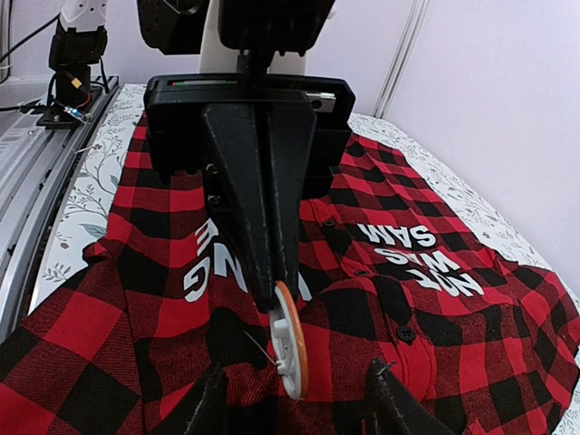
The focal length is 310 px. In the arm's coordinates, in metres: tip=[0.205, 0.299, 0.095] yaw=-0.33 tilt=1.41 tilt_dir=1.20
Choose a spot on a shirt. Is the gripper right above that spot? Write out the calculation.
Shirt: pixel (476, 330)
Going straight down, the gripper lands at: (295, 373)
Gap right in the image ≈ 0.163 m
Gap up in the image ≈ 0.066 m
Image right, in the arm's axes = (cos(yaw), sin(yaw)) = (cos(-0.33), sin(-0.33)) = (0.946, -0.324)
Image up, in the arm's axes = (-sin(yaw), cos(yaw)) = (0.324, 0.946)
Move = gap right × image right + gap up × image up = 0.163 × (0.946, -0.324) + 0.066 × (0.324, 0.946) = (0.176, 0.010) m
New position = tip + move = (0.205, 0.299) + (0.176, 0.010) = (0.381, 0.309) m
Distance to move = √(0.176² + 0.010²) = 0.176 m
Lined up (within 0.02 m)? 0.176 ≥ 0.02, so no
